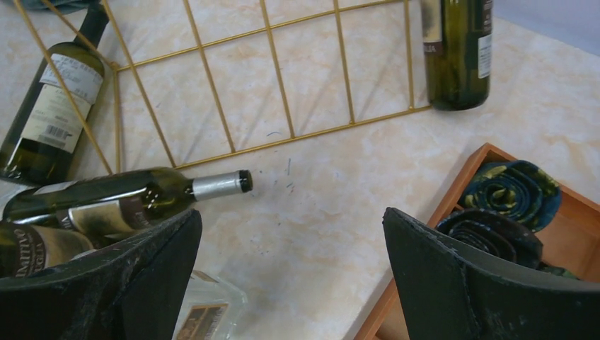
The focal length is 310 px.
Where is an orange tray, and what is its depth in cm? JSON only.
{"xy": [569, 237], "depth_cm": 36.2}
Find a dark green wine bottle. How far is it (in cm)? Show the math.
Location: (113, 205)
Edge pixels: (123, 172), (132, 230)
Span in the image = √((132 - 123)² + (230 - 172)²) = 59 px
True span ≈ 7.0 cm
Depth = focal length · true span / span in the image = 310 · 7.0 / 59 = 36.8 cm
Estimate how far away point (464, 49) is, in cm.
34.7
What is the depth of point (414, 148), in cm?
41.6
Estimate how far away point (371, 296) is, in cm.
36.4
